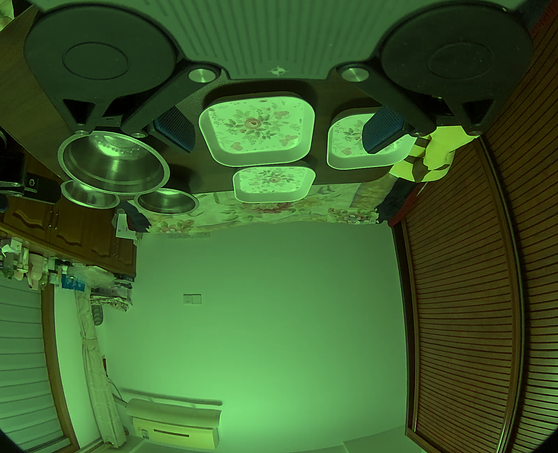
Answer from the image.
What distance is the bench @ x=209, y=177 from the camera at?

Depth: 0.49 m.

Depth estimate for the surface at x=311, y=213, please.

It's roughly 1.50 m from the lens.

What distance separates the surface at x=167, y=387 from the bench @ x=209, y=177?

It comes to 2.30 m.

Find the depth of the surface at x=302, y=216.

The depth is 1.54 m.

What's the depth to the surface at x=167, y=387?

It's roughly 1.81 m from the lens.

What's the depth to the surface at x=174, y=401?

Close to 1.77 m.

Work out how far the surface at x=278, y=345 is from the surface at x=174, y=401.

Around 1.14 m, point to point.

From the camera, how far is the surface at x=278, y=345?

It's about 1.98 m away.

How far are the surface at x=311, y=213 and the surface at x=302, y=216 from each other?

About 0.06 m.

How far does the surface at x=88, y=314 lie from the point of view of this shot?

1.64 m from the camera.

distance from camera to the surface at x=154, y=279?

Estimated at 2.16 m.

